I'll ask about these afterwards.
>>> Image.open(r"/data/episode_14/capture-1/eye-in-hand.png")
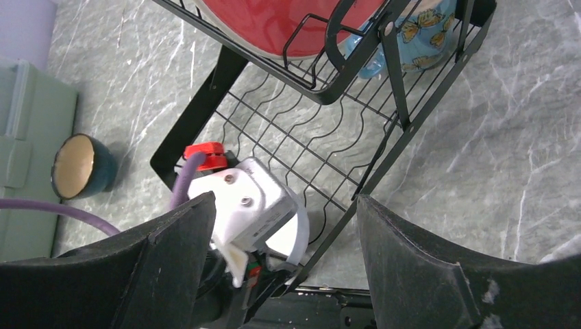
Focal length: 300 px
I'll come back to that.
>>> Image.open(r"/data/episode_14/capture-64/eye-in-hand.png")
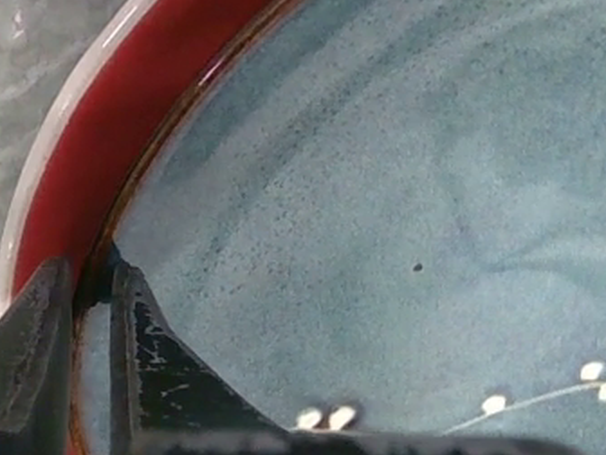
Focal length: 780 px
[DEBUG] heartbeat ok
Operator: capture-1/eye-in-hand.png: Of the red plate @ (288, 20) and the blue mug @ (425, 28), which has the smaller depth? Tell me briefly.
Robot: The red plate.
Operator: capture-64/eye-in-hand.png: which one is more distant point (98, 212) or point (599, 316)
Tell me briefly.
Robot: Looks like point (599, 316).
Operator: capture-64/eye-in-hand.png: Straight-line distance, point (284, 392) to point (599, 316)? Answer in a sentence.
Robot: That's roughly 3.6 inches.
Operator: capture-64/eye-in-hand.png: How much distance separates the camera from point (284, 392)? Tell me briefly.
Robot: Close to 8.0 inches.
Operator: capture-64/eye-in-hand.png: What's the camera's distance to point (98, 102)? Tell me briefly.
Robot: About 5.3 inches.
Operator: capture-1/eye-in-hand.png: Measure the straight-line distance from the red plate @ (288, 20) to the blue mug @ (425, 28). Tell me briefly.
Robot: Somewhere around 7.6 inches.
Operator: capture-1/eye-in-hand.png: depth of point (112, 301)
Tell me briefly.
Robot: 2.7 inches from the camera.
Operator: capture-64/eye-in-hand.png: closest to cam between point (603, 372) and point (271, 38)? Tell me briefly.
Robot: Point (271, 38), it seems.
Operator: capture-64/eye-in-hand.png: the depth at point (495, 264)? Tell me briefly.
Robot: Approximately 8.4 inches.
